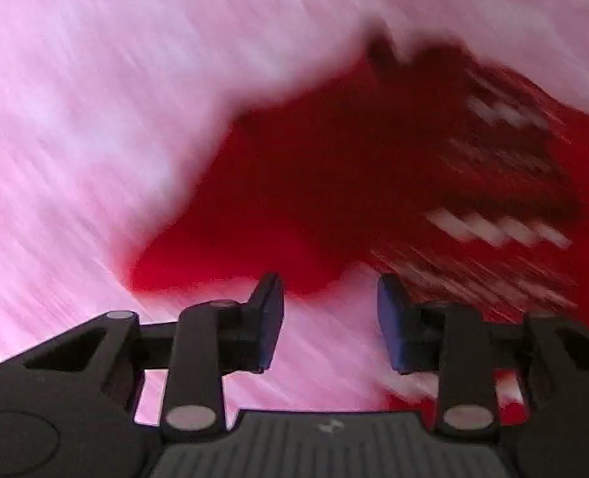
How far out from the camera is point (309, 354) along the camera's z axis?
24.4 cm

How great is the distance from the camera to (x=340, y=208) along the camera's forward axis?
27.9cm

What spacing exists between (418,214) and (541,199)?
0.086 metres

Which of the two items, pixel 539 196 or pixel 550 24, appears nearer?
pixel 539 196

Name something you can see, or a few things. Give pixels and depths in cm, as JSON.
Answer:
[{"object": "pink bed", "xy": [87, 157], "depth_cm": 30.4}, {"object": "red sweater", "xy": [328, 195], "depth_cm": 28.4}]

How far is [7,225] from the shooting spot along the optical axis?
0.278 m

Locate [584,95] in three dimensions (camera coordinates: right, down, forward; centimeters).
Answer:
(23.4, -11.0, 31.7)

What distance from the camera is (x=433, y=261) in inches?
10.28

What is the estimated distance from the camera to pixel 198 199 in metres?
0.288

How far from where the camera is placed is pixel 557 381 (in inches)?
2.64

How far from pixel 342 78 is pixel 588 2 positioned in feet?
0.966

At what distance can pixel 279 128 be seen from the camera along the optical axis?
12.16 inches

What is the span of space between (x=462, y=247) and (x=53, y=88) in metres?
0.326

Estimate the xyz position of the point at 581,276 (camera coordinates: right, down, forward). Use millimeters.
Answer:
(173, 28, 252)

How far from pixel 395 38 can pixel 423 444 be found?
34.6cm

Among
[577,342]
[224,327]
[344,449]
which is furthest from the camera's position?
[224,327]

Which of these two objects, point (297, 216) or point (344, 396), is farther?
point (297, 216)

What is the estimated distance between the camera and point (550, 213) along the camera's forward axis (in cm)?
27.1
